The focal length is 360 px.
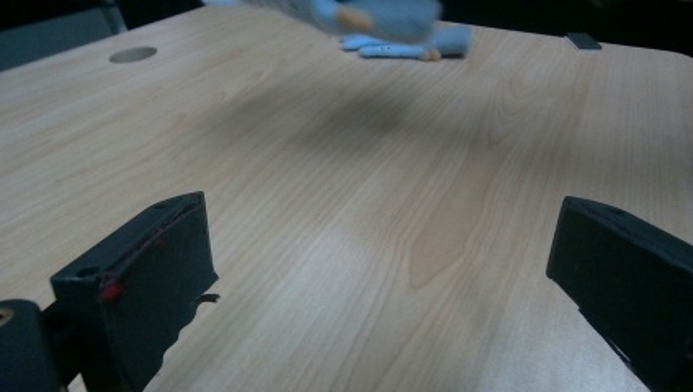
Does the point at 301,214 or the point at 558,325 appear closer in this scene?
the point at 558,325

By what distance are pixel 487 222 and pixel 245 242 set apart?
12.5cm

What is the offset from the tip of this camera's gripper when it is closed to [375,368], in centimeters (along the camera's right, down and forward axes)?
(0.1, 5.6, 1.8)

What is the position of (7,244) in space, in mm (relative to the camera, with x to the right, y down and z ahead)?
(-178, 25, 185)

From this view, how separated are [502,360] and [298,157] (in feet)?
0.530

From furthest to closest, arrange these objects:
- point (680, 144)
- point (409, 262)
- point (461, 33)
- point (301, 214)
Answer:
point (461, 33) → point (680, 144) → point (301, 214) → point (409, 262)

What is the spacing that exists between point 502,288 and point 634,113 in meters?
0.208

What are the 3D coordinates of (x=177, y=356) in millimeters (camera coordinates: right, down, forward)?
(-66, 62, 136)

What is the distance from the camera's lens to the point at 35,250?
180 mm

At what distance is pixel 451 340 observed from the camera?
13.8 cm

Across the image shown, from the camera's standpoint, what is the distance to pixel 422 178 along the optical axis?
0.699 ft

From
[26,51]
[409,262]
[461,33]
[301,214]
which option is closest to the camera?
[409,262]

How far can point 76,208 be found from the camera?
8.03 inches

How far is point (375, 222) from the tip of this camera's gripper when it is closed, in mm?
74

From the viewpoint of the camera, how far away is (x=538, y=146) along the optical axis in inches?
9.20

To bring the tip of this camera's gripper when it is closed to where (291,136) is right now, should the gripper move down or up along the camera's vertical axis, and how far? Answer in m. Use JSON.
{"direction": "up", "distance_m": 0.050}

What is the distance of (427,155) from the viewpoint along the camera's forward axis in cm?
23.0

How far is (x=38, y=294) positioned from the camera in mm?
160

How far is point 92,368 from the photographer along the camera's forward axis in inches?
2.37

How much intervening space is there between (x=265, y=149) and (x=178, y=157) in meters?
0.058

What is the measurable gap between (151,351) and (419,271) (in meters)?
0.119

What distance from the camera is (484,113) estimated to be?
26.8 centimetres

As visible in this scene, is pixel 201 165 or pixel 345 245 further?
pixel 201 165

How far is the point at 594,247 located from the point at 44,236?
0.242 metres

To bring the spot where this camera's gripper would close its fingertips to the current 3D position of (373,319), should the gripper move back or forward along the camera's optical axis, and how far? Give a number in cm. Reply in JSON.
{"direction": "forward", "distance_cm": 3.2}

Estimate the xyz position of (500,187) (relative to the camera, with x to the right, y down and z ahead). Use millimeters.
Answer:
(89, -5, 204)

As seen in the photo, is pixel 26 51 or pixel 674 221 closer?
pixel 674 221
